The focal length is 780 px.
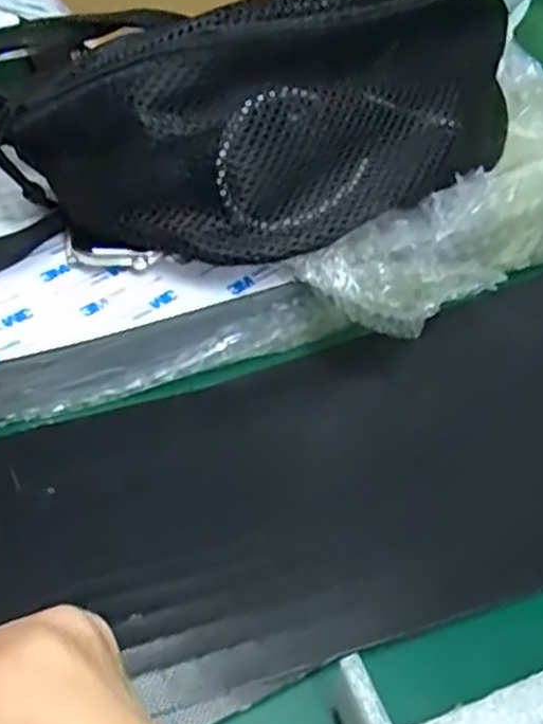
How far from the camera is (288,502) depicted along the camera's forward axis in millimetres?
331

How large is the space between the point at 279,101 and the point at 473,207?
0.106 m

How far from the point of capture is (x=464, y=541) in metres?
0.337

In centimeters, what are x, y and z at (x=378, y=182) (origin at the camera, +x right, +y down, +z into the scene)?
(4.6, -7.8, 33.5)

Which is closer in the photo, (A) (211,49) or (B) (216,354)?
(A) (211,49)

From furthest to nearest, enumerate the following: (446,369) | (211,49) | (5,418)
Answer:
(446,369) → (5,418) → (211,49)

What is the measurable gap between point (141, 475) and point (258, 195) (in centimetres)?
12.3

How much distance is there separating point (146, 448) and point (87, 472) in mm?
25

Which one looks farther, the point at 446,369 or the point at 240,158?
the point at 446,369

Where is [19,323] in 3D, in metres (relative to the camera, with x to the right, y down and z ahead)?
(-0.101, -0.016, 0.312)

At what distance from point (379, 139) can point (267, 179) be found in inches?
2.24

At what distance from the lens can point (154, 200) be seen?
312 millimetres

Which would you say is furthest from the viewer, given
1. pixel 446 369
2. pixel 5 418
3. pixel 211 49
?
pixel 446 369

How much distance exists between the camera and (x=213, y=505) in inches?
12.80

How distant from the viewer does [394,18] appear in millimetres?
342

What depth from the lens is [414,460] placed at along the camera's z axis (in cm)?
34.1

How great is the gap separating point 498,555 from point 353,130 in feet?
0.625

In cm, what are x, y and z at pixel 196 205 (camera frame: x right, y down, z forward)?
(-3.0, -6.3, 31.2)

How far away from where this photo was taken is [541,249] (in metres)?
0.400

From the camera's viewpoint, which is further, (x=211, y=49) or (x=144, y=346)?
(x=144, y=346)

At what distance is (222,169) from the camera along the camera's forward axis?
0.306m

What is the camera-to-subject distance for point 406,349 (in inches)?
13.98

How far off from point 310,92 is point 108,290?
0.117m
